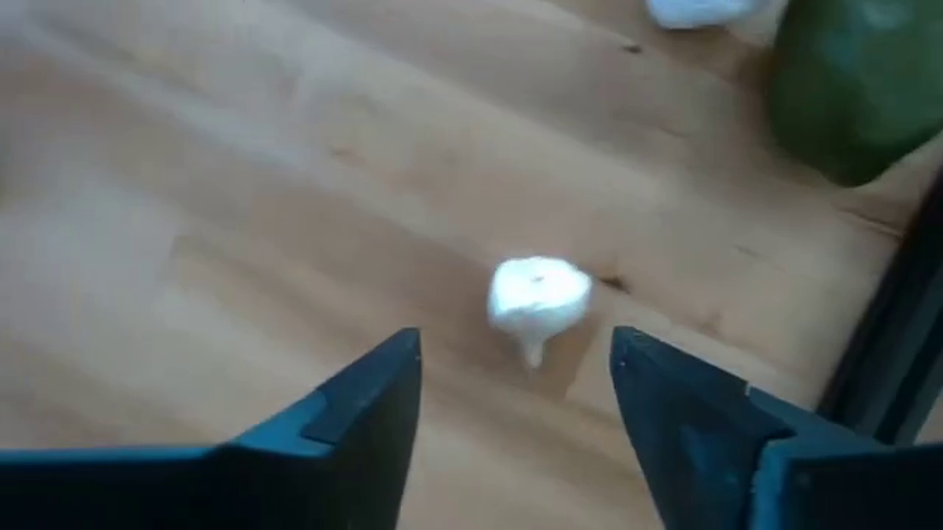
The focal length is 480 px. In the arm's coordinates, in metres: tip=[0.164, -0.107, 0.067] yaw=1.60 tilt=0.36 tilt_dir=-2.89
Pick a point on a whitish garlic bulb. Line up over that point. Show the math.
Whitish garlic bulb: at (538, 296)
Where the gripper would land: (524, 318)
Gap right in the picture ≈ 0.005 m
Gap up in the picture ≈ 0.008 m
Picture right, in the arm's axes = (cos(yaw), sin(yaw)) = (cos(1.60), sin(1.60)) = (-0.029, 1.000)
Picture up, in the arm's axes = (-sin(yaw), cos(yaw)) = (-1.000, -0.029)
Move = gap right × picture right + gap up × picture up = 0.005 × (-0.029, 1.000) + 0.008 × (-1.000, -0.029) = (-0.008, 0.005) m
New position = tip + move = (0.164, -0.107) + (-0.008, 0.005) = (0.156, -0.102) m
Length of the move = √((-0.008)² + 0.005²) = 0.009 m
Already lined up (within 0.02 m)? 0.009 < 0.02, so yes
